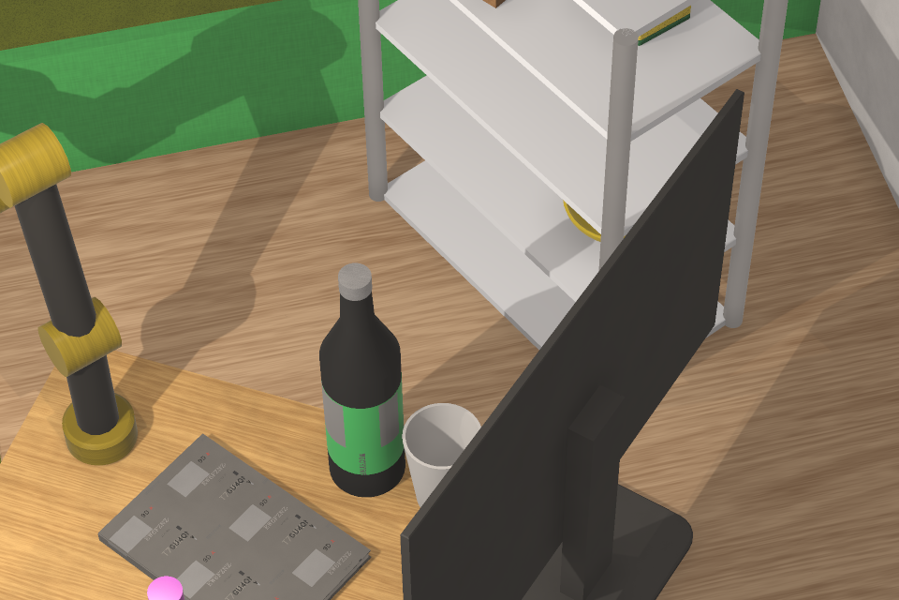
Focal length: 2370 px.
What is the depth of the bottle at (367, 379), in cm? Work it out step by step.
Actual span ≈ 7.4 cm
Opposite edges: (321, 382), (401, 378)
Span in pixels = √((401 − 321)² + (382 − 378)²) = 80 px
Depth = focal length × actual span / span in pixels = 2370 × 7.4 / 80 = 219.2 cm
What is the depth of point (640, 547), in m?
2.283
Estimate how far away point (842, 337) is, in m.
2.450
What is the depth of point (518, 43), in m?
2.155
